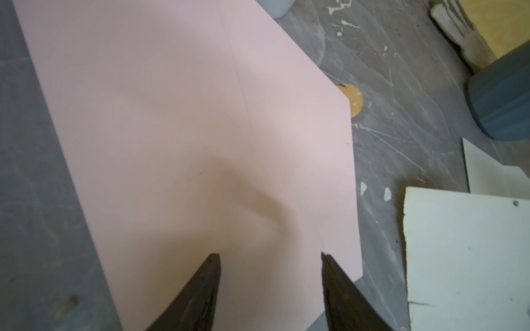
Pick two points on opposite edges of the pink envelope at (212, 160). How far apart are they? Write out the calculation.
Actual size ≈ 17.9 cm
Endpoints: (70, 172), (352, 150)
Size in the image = √((352 - 70)² + (172 - 150)²) = 283 px
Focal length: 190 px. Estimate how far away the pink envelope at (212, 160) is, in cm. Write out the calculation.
Distance from the camera = focal length · actual size / size in the image = 190 · 17.9 / 283 = 12.0 cm
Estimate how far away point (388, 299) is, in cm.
14.1
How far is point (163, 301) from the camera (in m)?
0.087
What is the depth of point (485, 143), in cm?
27.7
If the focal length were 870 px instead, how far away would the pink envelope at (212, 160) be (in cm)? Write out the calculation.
Distance from the camera = focal length · actual size / size in the image = 870 · 17.9 / 283 = 55.0 cm
